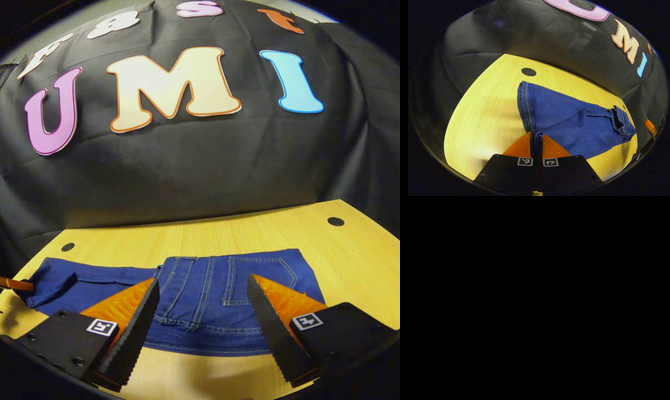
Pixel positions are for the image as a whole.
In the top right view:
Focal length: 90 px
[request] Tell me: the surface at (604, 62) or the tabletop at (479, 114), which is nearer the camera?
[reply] The tabletop at (479, 114).
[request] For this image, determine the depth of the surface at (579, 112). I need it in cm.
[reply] 24 cm.
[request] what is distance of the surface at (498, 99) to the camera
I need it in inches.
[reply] 8 in.
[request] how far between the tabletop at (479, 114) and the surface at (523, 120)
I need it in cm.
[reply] 10 cm.
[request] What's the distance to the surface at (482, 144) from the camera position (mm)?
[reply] 110 mm.
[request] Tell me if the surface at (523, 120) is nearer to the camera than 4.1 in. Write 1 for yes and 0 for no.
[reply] 0
